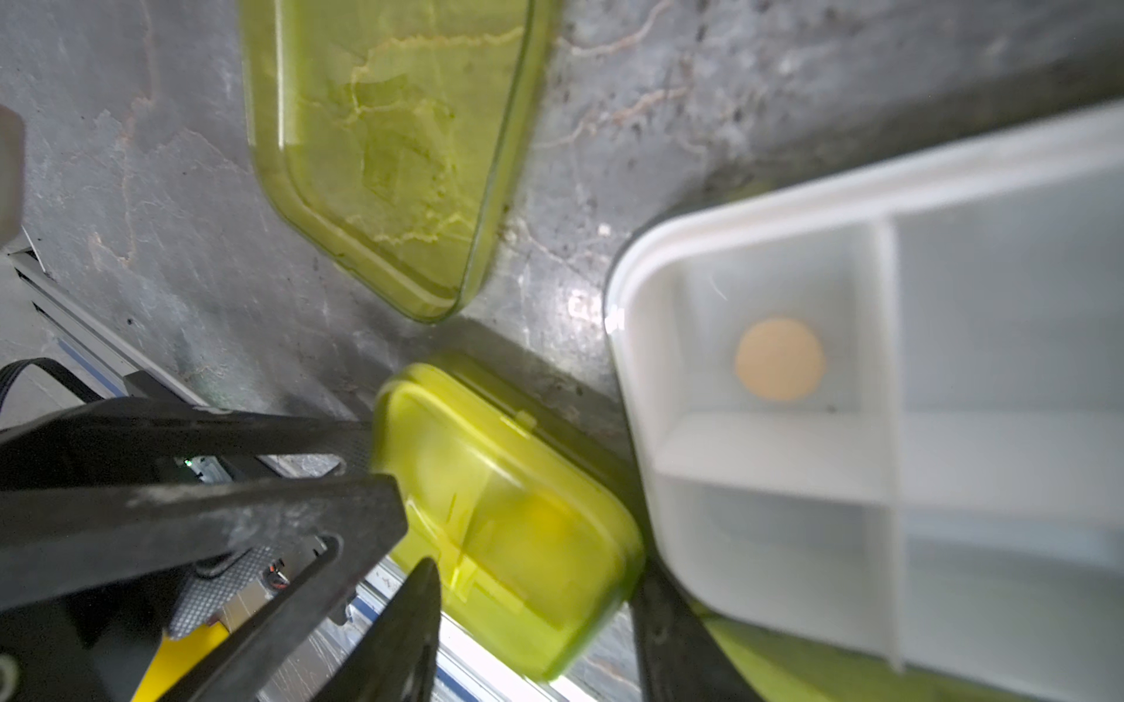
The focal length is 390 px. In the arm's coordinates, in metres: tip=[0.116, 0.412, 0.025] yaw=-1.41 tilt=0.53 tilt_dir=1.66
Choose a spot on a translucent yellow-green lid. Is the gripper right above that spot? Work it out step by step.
Translucent yellow-green lid: pixel (533, 542)
Where the gripper would land: (543, 576)
Offset right in the image ~ -0.001 m
Offset up in the image ~ 0.014 m
Image right, in the arm's axes = (cos(yaw), sin(yaw)) = (cos(-1.41), sin(-1.41)) = (0.160, -0.987)
Image up, in the arm's axes = (-sin(yaw), cos(yaw)) = (0.987, 0.160)
Move = offset right * image right + offset up * image up = -0.001 * (0.160, -0.987) + 0.014 * (0.987, 0.160) = (0.014, 0.003) m
Target = tip + move = (0.116, 0.412) + (0.014, 0.003) = (0.130, 0.415) m
Distance to move = sqrt(0.014**2 + 0.003**2) = 0.014 m
Lined up (within 0.02 m)? 0.014 < 0.02, so yes
